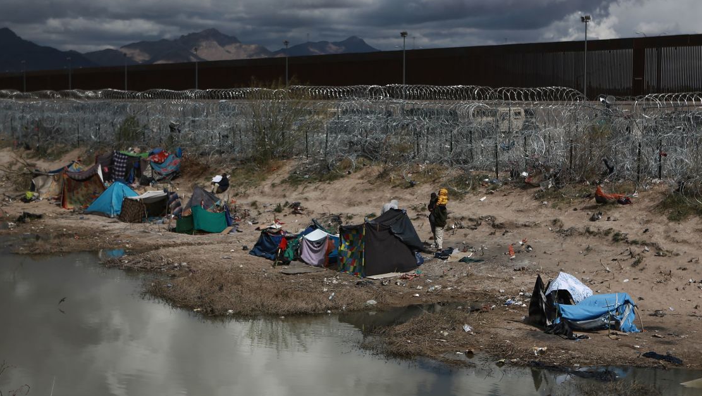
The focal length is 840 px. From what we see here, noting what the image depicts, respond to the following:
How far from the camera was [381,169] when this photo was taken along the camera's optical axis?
2553 cm

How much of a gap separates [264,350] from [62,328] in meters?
3.91

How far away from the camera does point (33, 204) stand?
2835 cm

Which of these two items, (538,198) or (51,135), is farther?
(51,135)

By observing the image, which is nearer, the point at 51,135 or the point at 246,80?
the point at 51,135

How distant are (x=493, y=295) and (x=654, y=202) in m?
5.41

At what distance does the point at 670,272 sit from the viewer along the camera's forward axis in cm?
1589

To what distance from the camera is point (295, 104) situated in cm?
3074

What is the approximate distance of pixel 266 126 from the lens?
2993 centimetres

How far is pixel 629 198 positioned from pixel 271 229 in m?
8.18

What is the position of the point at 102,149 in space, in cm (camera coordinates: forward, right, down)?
(3685, -1089, -211)

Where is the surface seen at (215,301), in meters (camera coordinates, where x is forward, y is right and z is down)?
(15.61, -2.52, 1.91)

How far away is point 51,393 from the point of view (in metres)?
11.2

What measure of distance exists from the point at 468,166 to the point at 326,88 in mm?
11384

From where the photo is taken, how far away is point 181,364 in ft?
41.5

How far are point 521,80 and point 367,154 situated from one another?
16.9 m

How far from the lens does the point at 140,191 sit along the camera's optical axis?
97.5 ft

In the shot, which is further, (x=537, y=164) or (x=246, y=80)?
(x=246, y=80)

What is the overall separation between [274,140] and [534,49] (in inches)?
645

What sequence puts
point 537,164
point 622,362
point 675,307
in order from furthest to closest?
point 537,164 > point 675,307 > point 622,362

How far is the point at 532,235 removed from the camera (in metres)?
18.9

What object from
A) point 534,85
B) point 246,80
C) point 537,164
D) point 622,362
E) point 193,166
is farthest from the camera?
point 246,80

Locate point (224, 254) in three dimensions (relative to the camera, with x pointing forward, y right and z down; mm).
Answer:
(19585, -2936, 1309)
